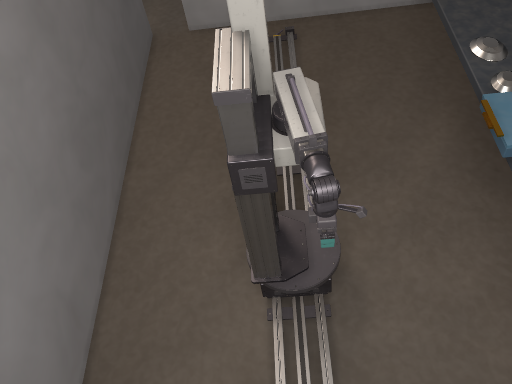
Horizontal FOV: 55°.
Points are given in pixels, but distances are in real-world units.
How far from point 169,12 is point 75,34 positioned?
6.018 ft

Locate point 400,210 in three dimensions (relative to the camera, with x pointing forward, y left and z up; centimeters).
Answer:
(259.3, -76.9, -9.8)

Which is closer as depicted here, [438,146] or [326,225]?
[326,225]

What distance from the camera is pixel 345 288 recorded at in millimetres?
2347

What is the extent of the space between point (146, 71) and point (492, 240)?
2.604 metres

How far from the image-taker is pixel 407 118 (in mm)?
3016

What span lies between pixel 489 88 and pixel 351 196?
0.991 m

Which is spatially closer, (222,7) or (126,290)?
(126,290)

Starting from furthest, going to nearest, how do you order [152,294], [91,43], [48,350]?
[91,43] → [152,294] → [48,350]

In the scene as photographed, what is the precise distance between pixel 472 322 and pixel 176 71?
8.442 ft

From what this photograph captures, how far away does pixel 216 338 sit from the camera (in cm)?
226.5

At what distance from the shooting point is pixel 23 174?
6.155 feet

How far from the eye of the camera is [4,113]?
1786 millimetres

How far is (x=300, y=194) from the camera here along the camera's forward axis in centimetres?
274.0

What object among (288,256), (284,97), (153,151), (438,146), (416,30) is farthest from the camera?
(416,30)

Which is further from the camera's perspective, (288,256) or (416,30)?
(416,30)

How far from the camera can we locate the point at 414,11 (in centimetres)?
372.5

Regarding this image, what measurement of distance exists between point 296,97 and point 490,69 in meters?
0.988

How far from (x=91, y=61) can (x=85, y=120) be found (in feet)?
1.218

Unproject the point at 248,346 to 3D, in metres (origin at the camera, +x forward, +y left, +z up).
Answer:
(2.223, 0.034, -0.705)

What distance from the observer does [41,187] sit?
2.001 metres

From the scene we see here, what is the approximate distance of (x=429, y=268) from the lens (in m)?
2.361

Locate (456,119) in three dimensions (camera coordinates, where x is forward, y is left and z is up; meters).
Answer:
(2.962, -1.219, 0.441)
